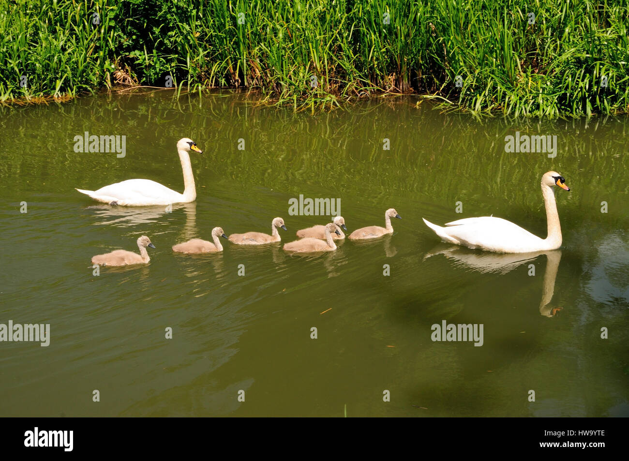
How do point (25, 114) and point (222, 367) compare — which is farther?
point (25, 114)

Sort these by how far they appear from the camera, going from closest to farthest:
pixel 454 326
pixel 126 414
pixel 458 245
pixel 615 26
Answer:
1. pixel 126 414
2. pixel 454 326
3. pixel 458 245
4. pixel 615 26

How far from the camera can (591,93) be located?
1348 centimetres

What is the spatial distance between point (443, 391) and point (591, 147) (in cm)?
760

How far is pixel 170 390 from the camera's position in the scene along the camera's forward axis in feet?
18.9

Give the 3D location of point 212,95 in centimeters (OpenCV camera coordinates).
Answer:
(-197, -261, 1555)

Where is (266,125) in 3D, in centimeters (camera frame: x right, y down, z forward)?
(-81, -178, 1361)

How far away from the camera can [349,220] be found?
935 centimetres

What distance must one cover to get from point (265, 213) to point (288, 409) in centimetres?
412

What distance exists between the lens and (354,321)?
22.6ft

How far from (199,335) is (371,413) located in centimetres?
166

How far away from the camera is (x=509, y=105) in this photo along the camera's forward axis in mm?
13820

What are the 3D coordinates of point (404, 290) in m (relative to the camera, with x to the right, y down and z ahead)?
(0.84, 0.57, 7.54)

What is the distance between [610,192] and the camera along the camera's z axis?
10273 mm

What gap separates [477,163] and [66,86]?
26.1 ft

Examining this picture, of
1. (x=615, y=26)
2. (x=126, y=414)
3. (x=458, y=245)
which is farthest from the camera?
(x=615, y=26)

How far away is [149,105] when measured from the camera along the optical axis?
48.9 ft

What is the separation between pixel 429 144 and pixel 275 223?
4660 millimetres

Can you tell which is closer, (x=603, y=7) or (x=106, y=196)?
(x=106, y=196)

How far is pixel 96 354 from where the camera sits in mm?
6180

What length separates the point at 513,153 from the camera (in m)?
12.1

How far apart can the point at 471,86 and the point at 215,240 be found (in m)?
7.37

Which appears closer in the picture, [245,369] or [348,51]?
[245,369]
